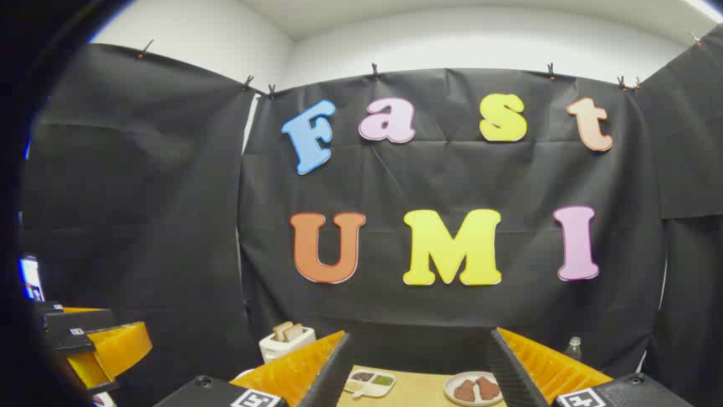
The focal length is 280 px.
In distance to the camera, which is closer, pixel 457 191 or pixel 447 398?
pixel 447 398

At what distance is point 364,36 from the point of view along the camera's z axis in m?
1.558

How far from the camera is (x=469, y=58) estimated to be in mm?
1216

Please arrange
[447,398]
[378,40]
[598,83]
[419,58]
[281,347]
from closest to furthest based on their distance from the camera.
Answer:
[447,398] → [281,347] → [598,83] → [419,58] → [378,40]

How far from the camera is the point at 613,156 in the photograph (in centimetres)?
75.0

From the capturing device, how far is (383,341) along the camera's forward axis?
908 millimetres

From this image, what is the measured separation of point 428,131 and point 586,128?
71.8 cm

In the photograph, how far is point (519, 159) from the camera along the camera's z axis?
36.63 inches

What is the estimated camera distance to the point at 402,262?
0.980 metres

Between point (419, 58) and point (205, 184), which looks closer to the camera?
point (205, 184)

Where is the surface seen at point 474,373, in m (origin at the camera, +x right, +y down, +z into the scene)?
(0.350, 0.645, 0.676)

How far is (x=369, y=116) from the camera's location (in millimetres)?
1155

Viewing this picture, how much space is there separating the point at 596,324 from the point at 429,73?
144.7cm

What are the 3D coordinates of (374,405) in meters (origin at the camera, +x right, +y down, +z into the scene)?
(0.000, 0.662, 0.583)

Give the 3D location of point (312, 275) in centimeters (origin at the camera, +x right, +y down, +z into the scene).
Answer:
(-20.7, 32.1, 105.4)

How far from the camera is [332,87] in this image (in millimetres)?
1229

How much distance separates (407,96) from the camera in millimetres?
1134

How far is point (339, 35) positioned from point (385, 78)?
0.913 meters

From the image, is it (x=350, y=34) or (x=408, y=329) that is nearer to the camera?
(x=408, y=329)

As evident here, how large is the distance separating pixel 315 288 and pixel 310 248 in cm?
18.7

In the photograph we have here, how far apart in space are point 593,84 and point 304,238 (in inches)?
64.90

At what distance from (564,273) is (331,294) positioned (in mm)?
907

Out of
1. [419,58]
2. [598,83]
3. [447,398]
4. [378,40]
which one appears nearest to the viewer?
[447,398]
